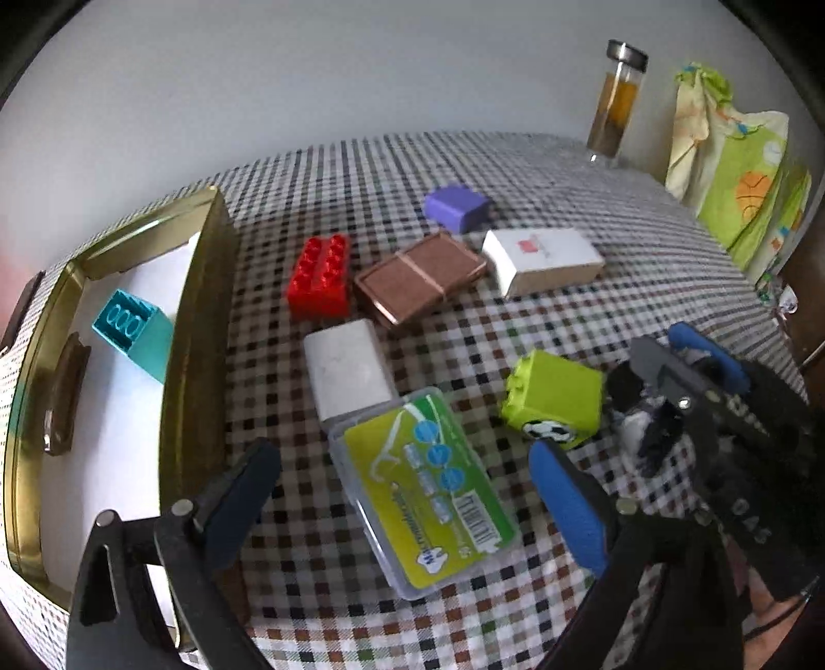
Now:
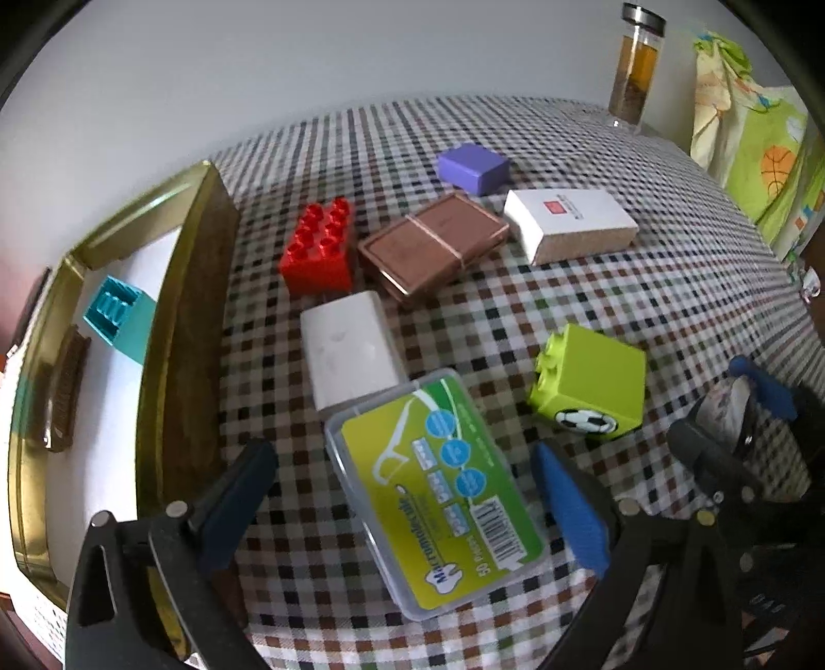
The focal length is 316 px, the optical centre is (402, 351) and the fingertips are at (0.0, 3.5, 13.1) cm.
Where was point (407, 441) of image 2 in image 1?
[399, 446]
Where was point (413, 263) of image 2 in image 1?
[402, 295]
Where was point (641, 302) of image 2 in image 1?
[604, 329]
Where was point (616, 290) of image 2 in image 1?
[581, 319]
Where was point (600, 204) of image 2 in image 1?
[569, 243]
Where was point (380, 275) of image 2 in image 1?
[372, 306]
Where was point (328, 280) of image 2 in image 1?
[328, 308]
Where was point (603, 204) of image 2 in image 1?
[572, 243]
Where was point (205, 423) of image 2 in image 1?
[215, 433]
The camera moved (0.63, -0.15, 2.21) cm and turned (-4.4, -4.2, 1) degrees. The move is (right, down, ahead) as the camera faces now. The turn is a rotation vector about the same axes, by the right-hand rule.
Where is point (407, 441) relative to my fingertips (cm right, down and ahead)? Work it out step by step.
Same point in image 1: (399, 446)
Lens distortion: small
With the camera's turn undone = (399, 446) rotated by (4.4, 4.2, -1) degrees = (423, 420)
Disparity in y = 420 − 441 = -21 px
Pixels from centre = 420 − 351 = 69 px
Depth = (focal length × move down − pixels from centre × move ahead) ÷ disparity = (316 × (-0.15) − 69 × 2.21) ÷ (-21) = (-47.4 − 152.49) ÷ (-21) = -199.89 ÷ (-21) = 9.5 cm
Right of the camera = (x − centre x) × depth ÷ focal length = (407 − 402) × 9.5 ÷ 316 = 0.2 cm
Down from the camera = (y − centre y) × depth ÷ focal length = (441 − 351) × 9.5 ÷ 316 = 2.7 cm
Offset = (right, down, depth) − fingertips = (0.2, 2.7, 9.5) − (0.0, 3.5, 13.1) = (0.2, -0.8, -3.6) cm
If I closed now, would that point be between the fingertips? maybe
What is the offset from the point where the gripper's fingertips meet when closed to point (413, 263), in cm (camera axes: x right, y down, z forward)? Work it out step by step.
Same point in image 1: (402, 295)
Lens distortion: small
With the camera's turn undone = (402, 295) rotated by (4.4, 4.2, -1) degrees = (424, 269)
Disparity in x = 424 − 413 = 11 px
Pixels from centre = 424 − 402 = 22 px
Depth = (focal length × move right − pixels from centre × move ahead) ÷ disparity = (316 × 0.63 − 22 × 2.21) ÷ 11 = (199.08 − 48.62) ÷ 11 = 150.46 ÷ 11 = 13.7 cm
Right of the camera = (x − centre x) × depth ÷ focal length = (413 − 402) × 13.7 ÷ 316 = 0.5 cm
Down from the camera = (y − centre y) × depth ÷ focal length = (263 − 351) × 13.7 ÷ 316 = -3.8 cm
Offset = (right, down, depth) − fingertips = (0.5, -3.8, 13.7) − (0.0, 3.5, 13.1) = (0.5, -7.3, 0.6) cm
If I closed now, would that point be between the fingertips? no
